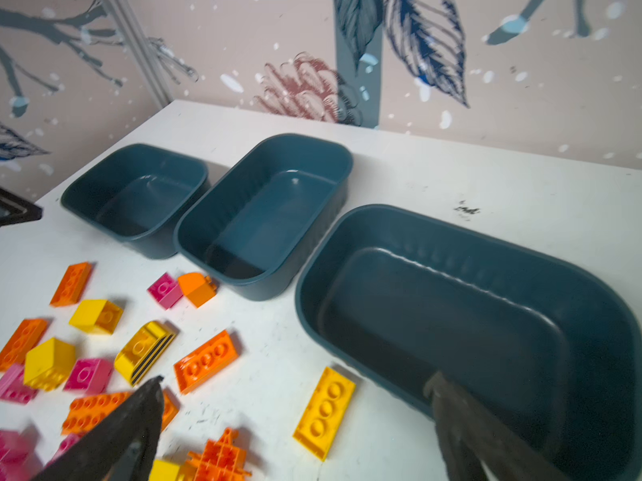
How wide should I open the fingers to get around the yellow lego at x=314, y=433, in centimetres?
3.2 cm
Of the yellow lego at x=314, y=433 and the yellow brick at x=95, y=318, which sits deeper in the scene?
the yellow brick
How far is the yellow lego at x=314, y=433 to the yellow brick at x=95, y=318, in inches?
11.2 in
